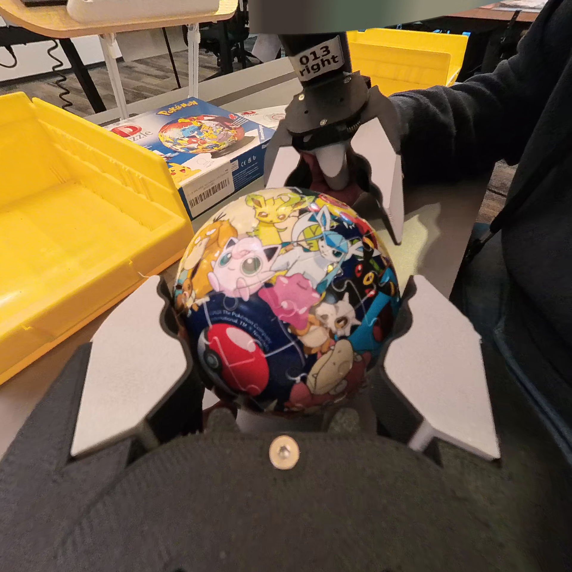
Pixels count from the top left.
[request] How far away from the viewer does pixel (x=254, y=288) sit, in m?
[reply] approx. 0.091 metres
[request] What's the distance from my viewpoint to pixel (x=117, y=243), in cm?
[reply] approx. 27.8 centimetres
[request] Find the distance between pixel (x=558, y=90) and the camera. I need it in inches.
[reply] approx. 8.0 inches
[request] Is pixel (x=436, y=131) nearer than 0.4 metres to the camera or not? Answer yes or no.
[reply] yes
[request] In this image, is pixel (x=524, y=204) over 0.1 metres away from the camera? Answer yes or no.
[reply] yes
